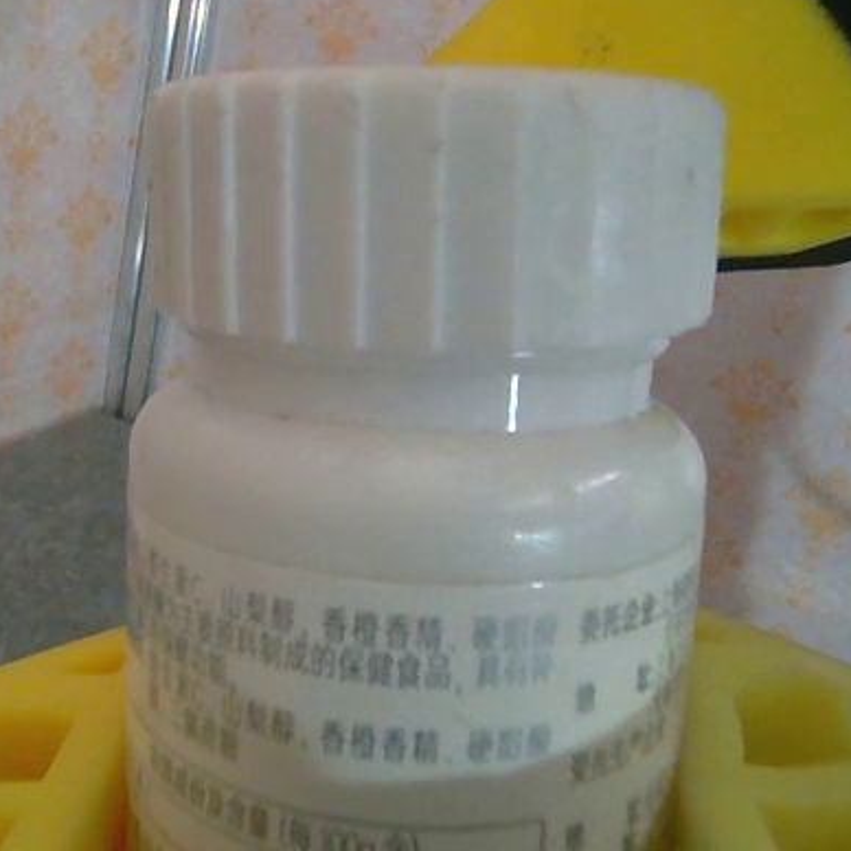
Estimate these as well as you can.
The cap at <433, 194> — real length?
approx. 4.4cm
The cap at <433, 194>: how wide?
approx. 1.9cm
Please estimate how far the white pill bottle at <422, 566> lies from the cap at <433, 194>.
approx. 2.4cm
